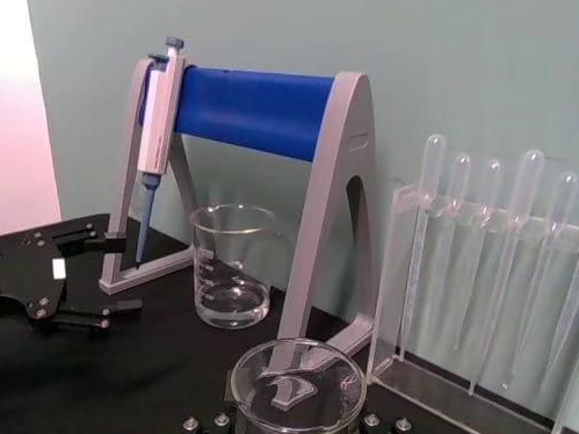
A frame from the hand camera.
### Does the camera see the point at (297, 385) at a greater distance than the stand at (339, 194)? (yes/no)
no

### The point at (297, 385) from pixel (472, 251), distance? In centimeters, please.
My estimate is 28.9 centimetres.

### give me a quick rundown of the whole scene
A black tabletop holds a grey A-frame stand with a blue crossbar and a pipette hanging on it, next to a clear beaker with some liquid inside. On the right is a clear rack of plastic droppers, and a round glass vessel is in the foreground. Black gripper parts show at the left and along the bottom edge, and the wall behind is pale green.

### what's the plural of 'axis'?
axes

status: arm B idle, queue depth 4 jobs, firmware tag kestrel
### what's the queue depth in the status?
4 jobs

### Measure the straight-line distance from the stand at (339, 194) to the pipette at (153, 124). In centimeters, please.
About 21.4 centimetres, straight-line.

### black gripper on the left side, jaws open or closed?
open

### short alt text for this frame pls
Lab bench with pipettes and glassware

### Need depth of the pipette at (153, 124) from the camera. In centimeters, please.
Approximately 45.9 centimetres.

